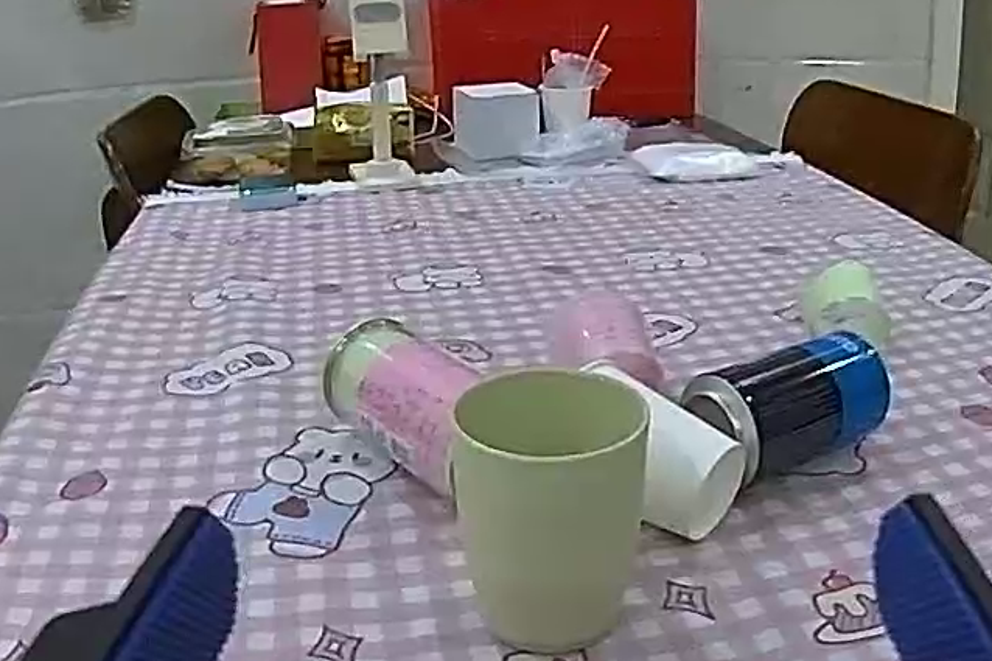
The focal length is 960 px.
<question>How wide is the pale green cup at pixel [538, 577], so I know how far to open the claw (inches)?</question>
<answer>2.8 in.</answer>
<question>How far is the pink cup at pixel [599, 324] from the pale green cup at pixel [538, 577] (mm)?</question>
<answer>247 mm.</answer>
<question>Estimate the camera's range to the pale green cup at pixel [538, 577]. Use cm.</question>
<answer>36.4 cm.</answer>
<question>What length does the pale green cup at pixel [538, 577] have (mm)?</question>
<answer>121 mm.</answer>
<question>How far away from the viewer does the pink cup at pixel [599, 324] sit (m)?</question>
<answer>0.594 m.</answer>
